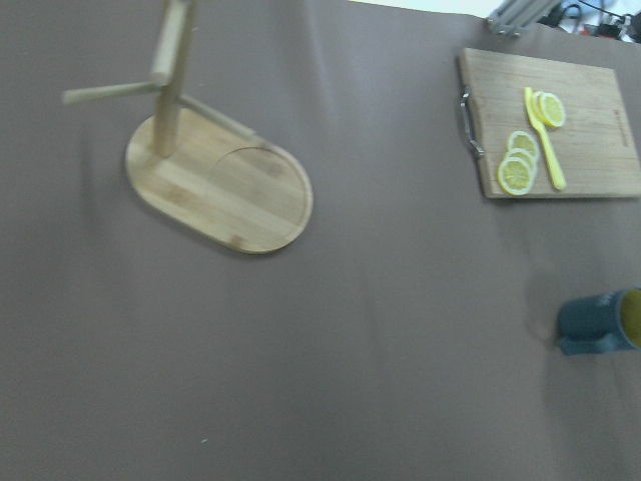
Pixel <605, 147> nearer to the lens than pixel <96, 19>?
no
Out of pixel <557, 418> and pixel <501, 37>, which is closer in?
pixel <557, 418>
distance camera pixel <256, 404>
(Unit: cm)
49.1cm
Please report the distance between the lens and pixel <566, 377>. (Unit: cm)
64.2cm
How far apart are pixel <256, 404> and pixel <557, 418> in real space, point to point in cm?
40.9cm
I want to know how far pixel <81, 150> is from the camera. (Unit: cm)
49.6cm
